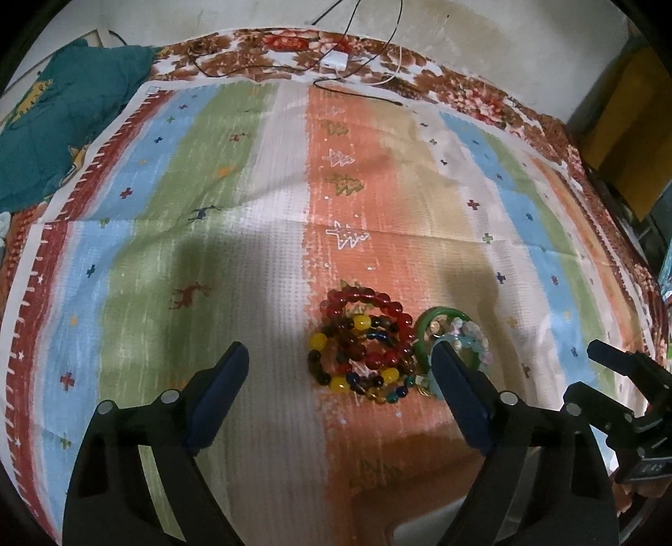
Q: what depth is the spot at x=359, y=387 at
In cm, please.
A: Roughly 17.6 cm from the viewpoint.
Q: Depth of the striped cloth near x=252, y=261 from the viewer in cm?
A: Its depth is about 21.5 cm.
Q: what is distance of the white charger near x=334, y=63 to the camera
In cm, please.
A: Close to 50.8 cm.
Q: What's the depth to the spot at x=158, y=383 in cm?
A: 14.6 cm.
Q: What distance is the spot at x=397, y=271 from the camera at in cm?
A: It's about 24.3 cm away.
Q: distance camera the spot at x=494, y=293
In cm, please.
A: The spot at x=494, y=293 sits about 25.9 cm away.
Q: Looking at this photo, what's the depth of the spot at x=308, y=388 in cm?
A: It's roughly 17.4 cm from the lens.
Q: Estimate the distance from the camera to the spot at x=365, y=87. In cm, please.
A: It's about 47.4 cm away.
